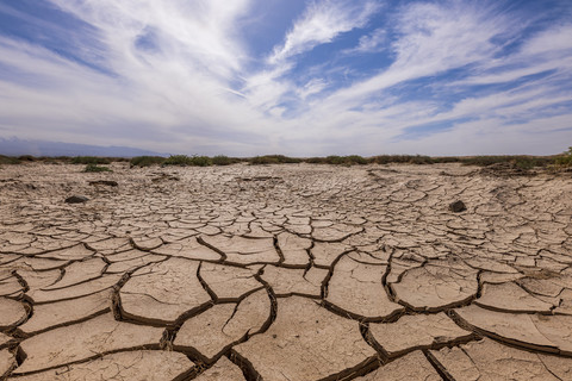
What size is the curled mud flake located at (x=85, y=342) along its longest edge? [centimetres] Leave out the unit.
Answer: 29.0
